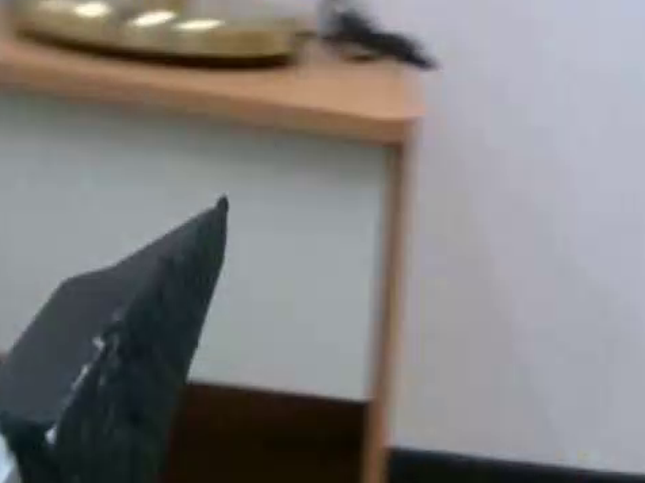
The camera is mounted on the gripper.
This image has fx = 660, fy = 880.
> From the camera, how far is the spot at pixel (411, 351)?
Seen from the camera, the spot at pixel (411, 351) lies at a depth of 83.4 cm.
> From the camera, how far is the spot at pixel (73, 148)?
Seen from the camera, the spot at pixel (73, 148) lies at a depth of 45.2 cm.
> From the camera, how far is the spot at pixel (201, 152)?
Seen from the camera, the spot at pixel (201, 152) lies at a depth of 44.5 cm.
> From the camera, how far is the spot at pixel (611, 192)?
Seen from the camera, the spot at pixel (611, 192) lies at a depth of 76.7 cm.
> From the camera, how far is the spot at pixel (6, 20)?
Seen from the camera, the spot at pixel (6, 20) lies at a depth of 51.9 cm.
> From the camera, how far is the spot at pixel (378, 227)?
Seen from the camera, the spot at pixel (378, 227) lies at a depth of 44.9 cm.
